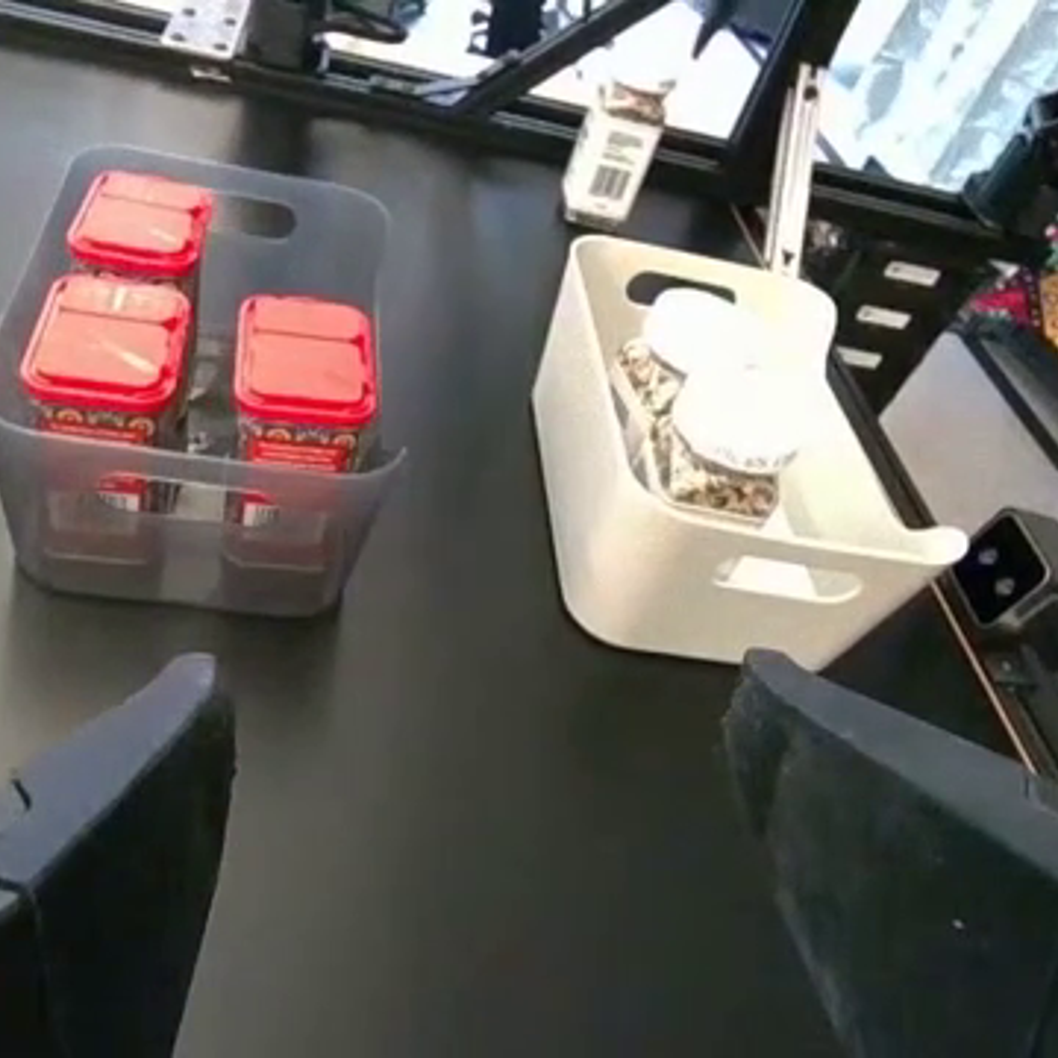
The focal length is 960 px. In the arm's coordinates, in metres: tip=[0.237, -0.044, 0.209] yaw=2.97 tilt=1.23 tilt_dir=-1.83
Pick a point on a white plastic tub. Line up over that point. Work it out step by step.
White plastic tub: pixel (689, 586)
Spot straight below the gripper: below the picture
Gap right in the picture: about 0.131 m
Gap up in the picture: about 0.186 m
Picture right, in the arm's axes = (cos(yaw), sin(yaw)) = (cos(2.97), sin(2.97)) = (-0.985, 0.171)
Picture up, in the arm's axes = (-sin(yaw), cos(yaw)) = (-0.171, -0.985)
Move = gap right * picture right + gap up * picture up = 0.131 * (-0.985, 0.171) + 0.186 * (-0.171, -0.985) = (-0.161, -0.161) m
New position = tip + move = (0.237, -0.044) + (-0.161, -0.161) = (0.076, -0.205) m
Length of the move = sqrt((-0.161)^2 + (-0.161)^2) = 0.228 m
Lined up before moving (within 0.02 m)? 0.228 >= 0.02, so no
